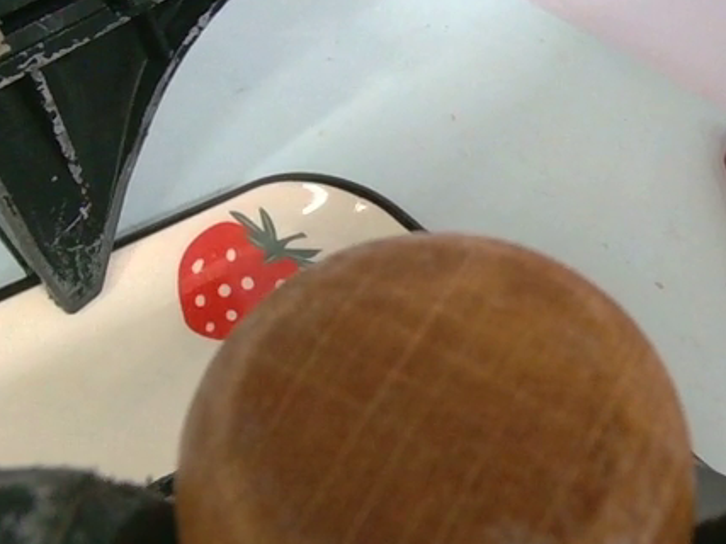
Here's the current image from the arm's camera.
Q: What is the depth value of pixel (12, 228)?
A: Roughly 21.2 cm from the viewpoint.
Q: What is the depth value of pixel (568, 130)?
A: Roughly 43.7 cm from the viewpoint.
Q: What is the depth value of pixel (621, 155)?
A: Roughly 43.4 cm from the viewpoint.
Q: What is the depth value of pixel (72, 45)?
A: Roughly 19.5 cm from the viewpoint.
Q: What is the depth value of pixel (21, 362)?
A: Roughly 23.4 cm from the viewpoint.
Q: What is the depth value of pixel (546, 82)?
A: Roughly 47.1 cm from the viewpoint.
